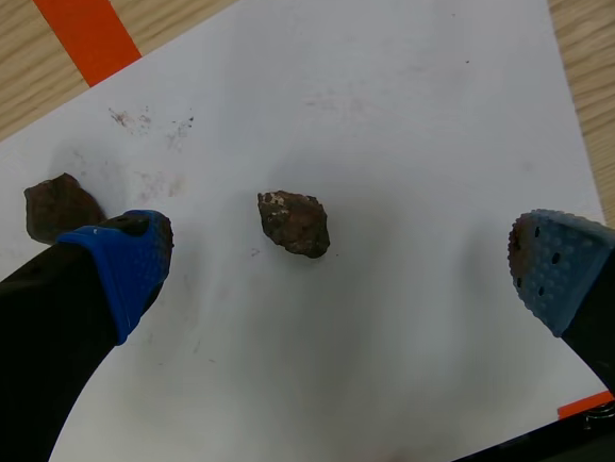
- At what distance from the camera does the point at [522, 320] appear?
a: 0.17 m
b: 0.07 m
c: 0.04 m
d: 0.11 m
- a
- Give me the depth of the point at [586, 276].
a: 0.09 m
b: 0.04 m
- a
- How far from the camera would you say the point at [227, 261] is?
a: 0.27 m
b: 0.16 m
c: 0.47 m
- b
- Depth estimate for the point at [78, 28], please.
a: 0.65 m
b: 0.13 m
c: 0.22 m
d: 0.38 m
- b
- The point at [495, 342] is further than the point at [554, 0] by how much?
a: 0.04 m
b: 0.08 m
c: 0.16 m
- a
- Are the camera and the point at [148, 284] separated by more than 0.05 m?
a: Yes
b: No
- a
